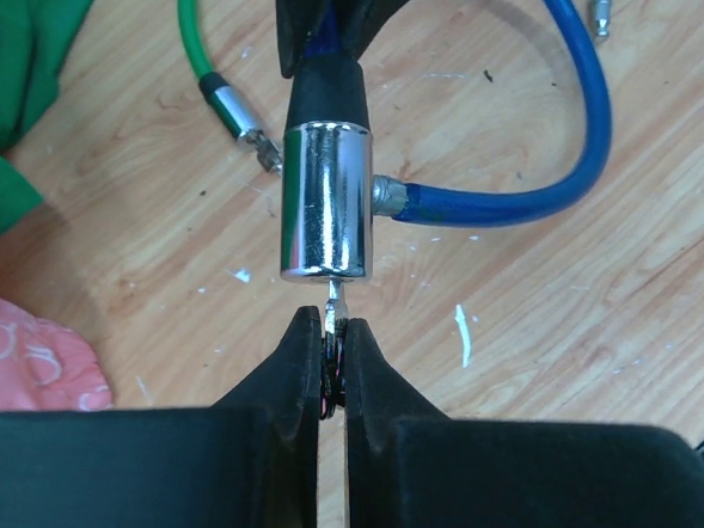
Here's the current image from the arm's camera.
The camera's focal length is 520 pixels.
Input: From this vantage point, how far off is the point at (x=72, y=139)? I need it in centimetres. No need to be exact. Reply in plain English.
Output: Maybe 37 cm.
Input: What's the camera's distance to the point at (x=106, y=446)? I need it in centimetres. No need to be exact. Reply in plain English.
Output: That's 3 cm.
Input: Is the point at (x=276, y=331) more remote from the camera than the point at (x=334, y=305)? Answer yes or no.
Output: yes
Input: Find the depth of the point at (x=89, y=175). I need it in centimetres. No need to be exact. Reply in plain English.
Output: The depth is 36 cm.
